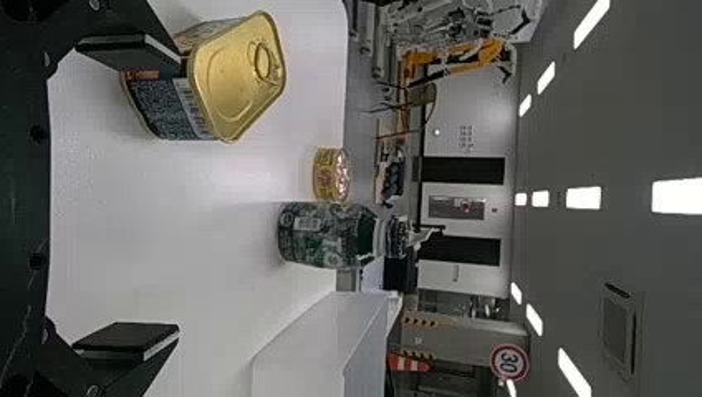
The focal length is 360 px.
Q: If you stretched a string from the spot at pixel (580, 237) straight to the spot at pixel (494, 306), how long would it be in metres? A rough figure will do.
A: ~4.1 m
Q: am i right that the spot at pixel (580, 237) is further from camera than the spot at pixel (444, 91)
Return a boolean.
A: False
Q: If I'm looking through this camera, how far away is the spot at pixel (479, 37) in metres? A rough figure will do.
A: It's 3.6 m away.
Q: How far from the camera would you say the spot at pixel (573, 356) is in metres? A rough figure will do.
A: Maybe 4.6 m.
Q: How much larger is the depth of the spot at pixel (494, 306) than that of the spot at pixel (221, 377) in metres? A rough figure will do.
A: It's 7.9 m deeper.
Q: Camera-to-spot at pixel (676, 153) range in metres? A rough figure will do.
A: Its depth is about 2.9 m.
